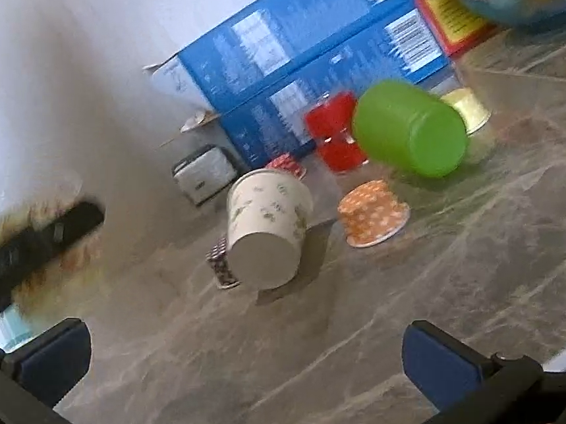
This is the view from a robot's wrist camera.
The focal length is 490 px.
If the white paper cup located at 267,222 were pushed toward the right edge of the photo, would it get horizontally farther from the green cup located at 411,137?
No
Trimming one side off the image so that the green cup located at 411,137 stays in, which side goes, the right or left?
Left
